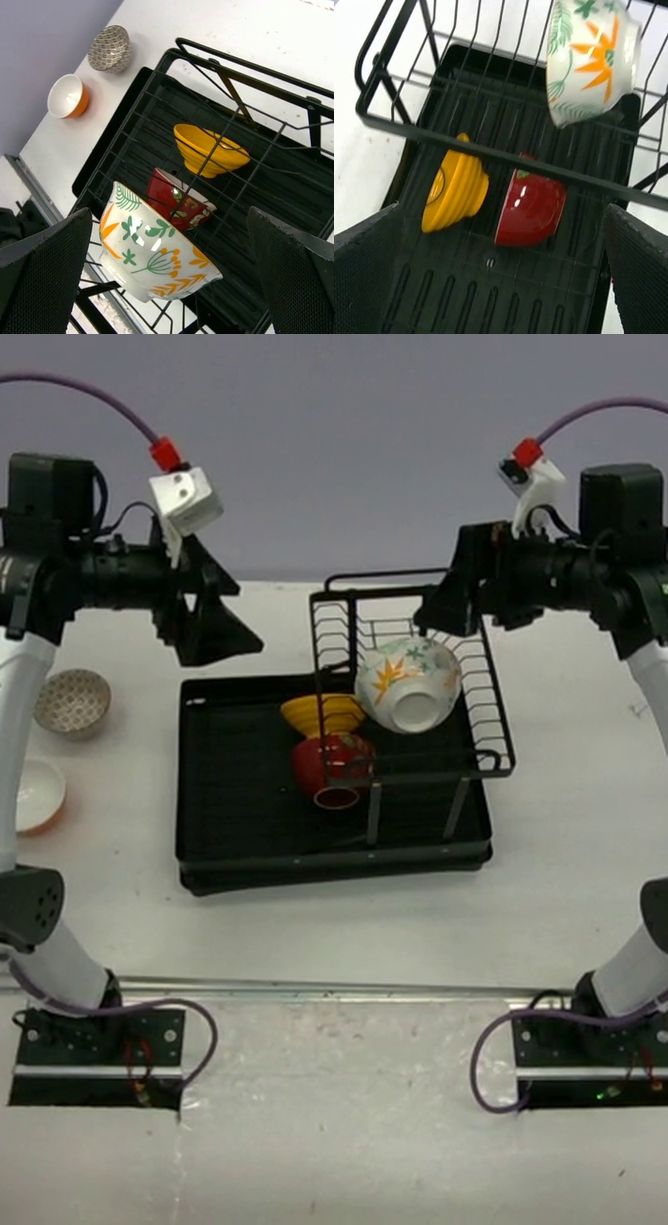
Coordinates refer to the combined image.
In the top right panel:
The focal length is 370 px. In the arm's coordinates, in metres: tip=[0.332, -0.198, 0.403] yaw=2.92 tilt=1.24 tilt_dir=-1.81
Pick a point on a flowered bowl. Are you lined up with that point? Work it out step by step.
Flowered bowl: at (590, 49)
Spot straight below the gripper: (495, 295)
Offset right in the picture ≈ 0.061 m
Offset up in the picture ≈ 0.142 m
Picture right, in the arm's axes = (cos(yaw), sin(yaw)) = (cos(2.92), sin(2.92)) = (-0.976, 0.220)
Picture up, in the arm's axes = (-sin(yaw), cos(yaw)) = (-0.220, -0.976)
Move = offset right × picture right + offset up × picture up = 0.061 × (-0.976, 0.220) + 0.142 × (-0.220, -0.976) = (-0.091, -0.125) m
Target = tip + move = (0.332, -0.198) + (-0.091, -0.125) = (0.241, -0.323) m
Length of the move = √((-0.091)² + (-0.125)²) = 0.155 m
Lined up (within 0.02 m)? 0.155 ≥ 0.02, so no
